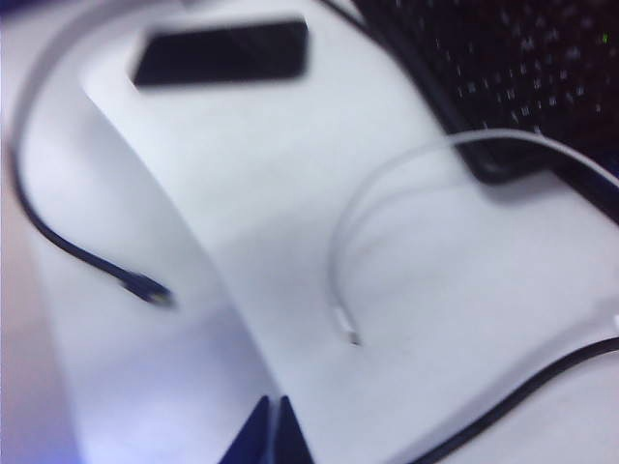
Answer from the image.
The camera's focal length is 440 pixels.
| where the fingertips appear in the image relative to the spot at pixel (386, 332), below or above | below |
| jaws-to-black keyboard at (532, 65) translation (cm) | right by 16.4, up by 1.5 and forward by 28.5 |
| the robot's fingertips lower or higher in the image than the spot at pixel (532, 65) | lower |
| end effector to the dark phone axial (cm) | 38.7 |
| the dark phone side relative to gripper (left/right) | left |
